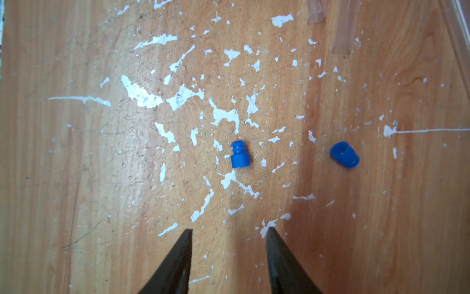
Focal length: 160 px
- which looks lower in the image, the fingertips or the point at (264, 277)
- In the image, the point at (264, 277) appears lower than the fingertips.
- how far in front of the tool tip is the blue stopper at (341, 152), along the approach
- About 61 millimetres.
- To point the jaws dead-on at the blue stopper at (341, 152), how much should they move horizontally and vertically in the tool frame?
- Translate 95 millimetres right and 18 millimetres up.
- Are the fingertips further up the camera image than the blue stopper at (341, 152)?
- No.
